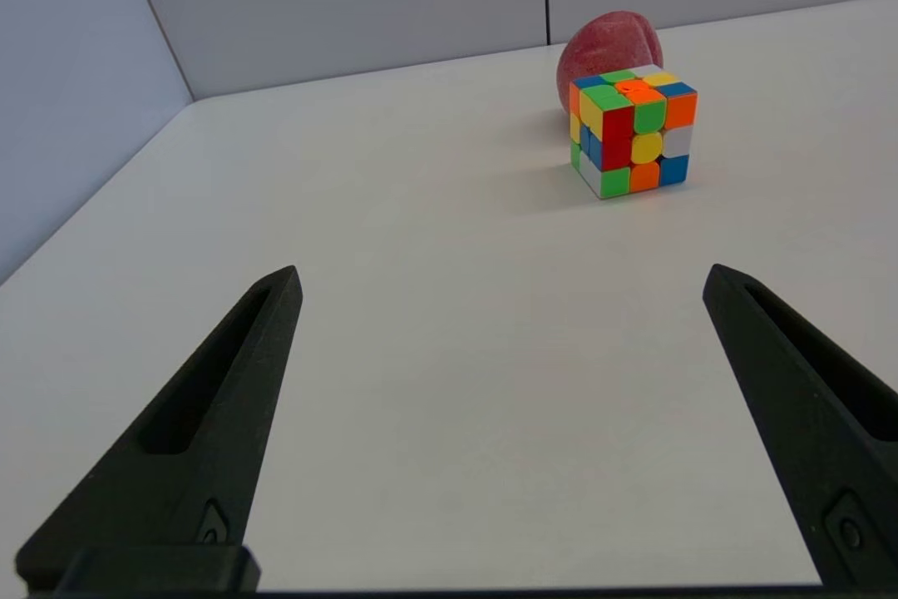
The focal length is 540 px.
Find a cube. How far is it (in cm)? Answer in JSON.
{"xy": [633, 105], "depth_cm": 29.3}
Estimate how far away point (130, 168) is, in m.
0.48
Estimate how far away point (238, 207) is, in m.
0.39
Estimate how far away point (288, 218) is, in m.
0.37
